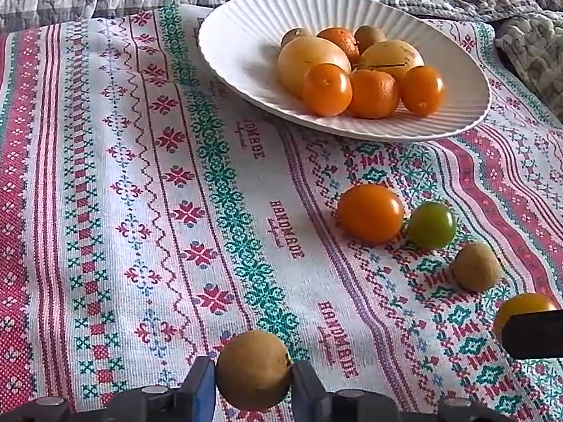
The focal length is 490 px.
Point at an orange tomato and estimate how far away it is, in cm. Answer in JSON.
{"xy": [372, 211], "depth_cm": 24.4}
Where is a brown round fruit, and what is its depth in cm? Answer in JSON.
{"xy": [253, 378], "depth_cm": 14.6}
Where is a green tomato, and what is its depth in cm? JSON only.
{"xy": [430, 228], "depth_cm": 24.8}
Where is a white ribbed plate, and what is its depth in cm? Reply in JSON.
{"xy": [239, 38], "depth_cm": 32.7}
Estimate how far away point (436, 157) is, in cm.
29.2
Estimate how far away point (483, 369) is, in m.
0.213
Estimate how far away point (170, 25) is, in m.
0.366
